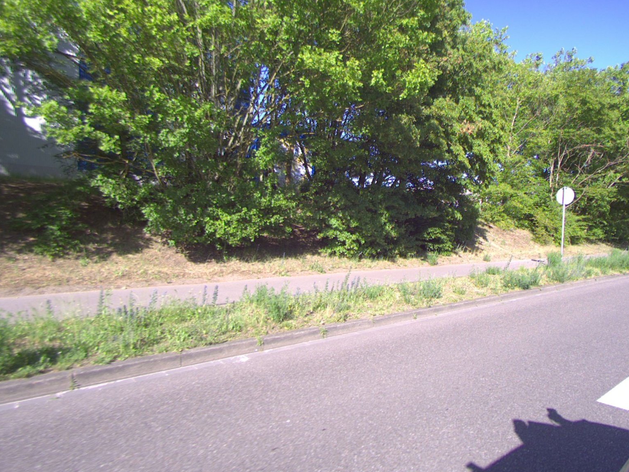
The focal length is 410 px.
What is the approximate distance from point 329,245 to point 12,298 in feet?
26.7

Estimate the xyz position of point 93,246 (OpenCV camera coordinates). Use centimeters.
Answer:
(-520, 23, 993)

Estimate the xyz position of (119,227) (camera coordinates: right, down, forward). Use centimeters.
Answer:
(-509, -21, 1095)

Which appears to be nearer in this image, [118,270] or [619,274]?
[118,270]

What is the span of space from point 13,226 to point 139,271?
3.16 metres

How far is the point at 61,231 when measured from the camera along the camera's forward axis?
32.3ft

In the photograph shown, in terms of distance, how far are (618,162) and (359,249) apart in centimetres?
2305

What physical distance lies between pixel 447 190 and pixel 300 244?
6.54 metres

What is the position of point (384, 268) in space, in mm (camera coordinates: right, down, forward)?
(2161, 948, 12252)

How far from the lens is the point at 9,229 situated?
9533mm

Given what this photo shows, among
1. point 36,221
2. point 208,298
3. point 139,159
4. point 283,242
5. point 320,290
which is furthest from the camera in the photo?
point 283,242

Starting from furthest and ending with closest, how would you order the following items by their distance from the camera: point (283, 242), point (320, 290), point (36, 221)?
1. point (283, 242)
2. point (36, 221)
3. point (320, 290)

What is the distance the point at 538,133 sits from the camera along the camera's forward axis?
2734cm

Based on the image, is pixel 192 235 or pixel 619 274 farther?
pixel 619 274

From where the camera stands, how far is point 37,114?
6.65 m

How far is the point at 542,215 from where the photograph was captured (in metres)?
23.9

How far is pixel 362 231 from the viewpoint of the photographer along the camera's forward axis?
13.0 m

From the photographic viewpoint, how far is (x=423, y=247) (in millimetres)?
16211

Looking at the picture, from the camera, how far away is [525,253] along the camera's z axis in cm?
1897

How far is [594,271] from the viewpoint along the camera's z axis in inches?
495

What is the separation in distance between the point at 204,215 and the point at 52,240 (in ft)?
10.7

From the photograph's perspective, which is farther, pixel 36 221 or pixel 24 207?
pixel 24 207

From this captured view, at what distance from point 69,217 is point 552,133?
88.5 feet
